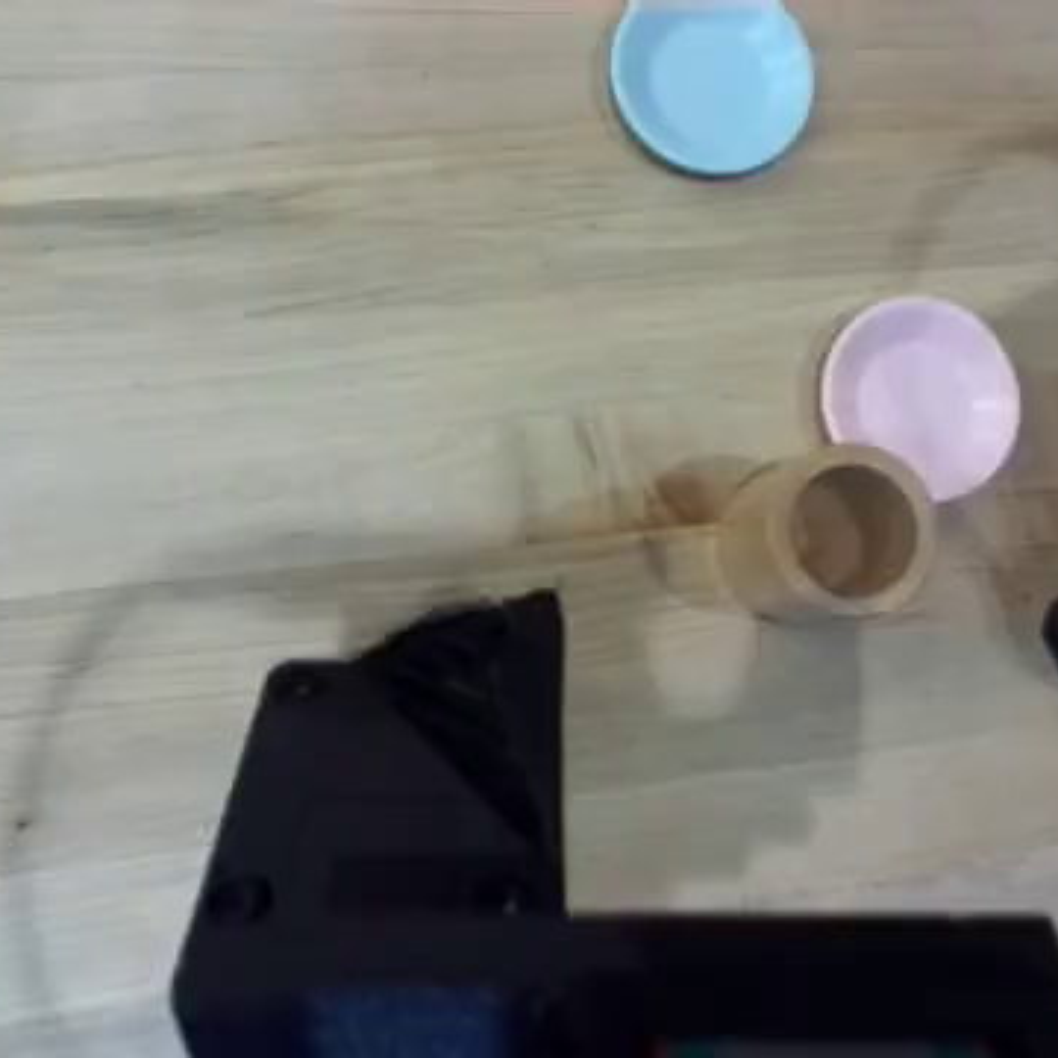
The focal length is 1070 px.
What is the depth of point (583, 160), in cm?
40.7
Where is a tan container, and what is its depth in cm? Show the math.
Position in the image: (824, 539)
Endpoints: (825, 448), (825, 618)
Size in the image = 618 - 448 = 170 px
Actual size ≈ 5.6 cm
Depth = focal length * actual size / size in the image = 1070 * 5.6 / 170 = 35.2 cm
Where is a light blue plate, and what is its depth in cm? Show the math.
Position in the image: (712, 60)
Endpoints: (612, 88), (812, 88)
Size in the image = 812 - 612 = 200 px
Actual size ≈ 7.8 cm
Depth = focal length * actual size / size in the image = 1070 * 7.8 / 200 = 41.7 cm
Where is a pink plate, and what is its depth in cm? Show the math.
Position in the image: (921, 401)
Endpoints: (835, 340), (1015, 440)
Size in the image = sqrt((1015 - 835)^2 + (440 - 340)^2) = 206 px
Actual size ≈ 8.0 cm
Depth = focal length * actual size / size in the image = 1070 * 8.0 / 206 = 41.6 cm
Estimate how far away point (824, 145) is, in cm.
42.2
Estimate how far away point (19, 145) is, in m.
0.38
